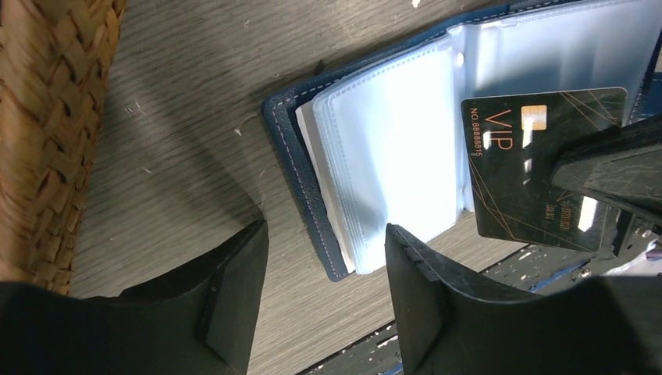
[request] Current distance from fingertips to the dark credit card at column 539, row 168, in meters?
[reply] ~0.096m.
